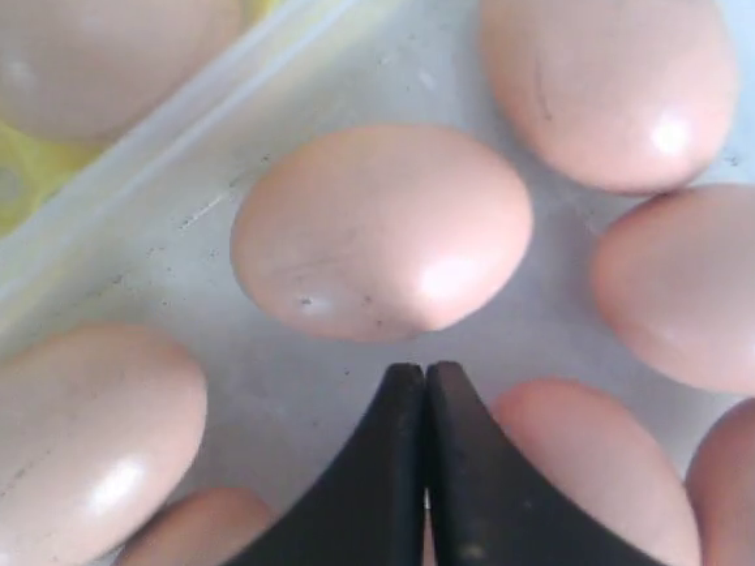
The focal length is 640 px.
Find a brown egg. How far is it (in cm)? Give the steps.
Pixel: (386, 231)
Edge pixels: (234, 233), (531, 233)
Apparent size = 531 - 234 = 297 px
Physical size ~ 5.4 cm
Depth = focal length * physical size / apparent size = 640 * 5.4 / 297 = 11.6 cm
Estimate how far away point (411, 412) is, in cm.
9.7
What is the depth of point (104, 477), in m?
0.113
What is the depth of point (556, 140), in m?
0.115
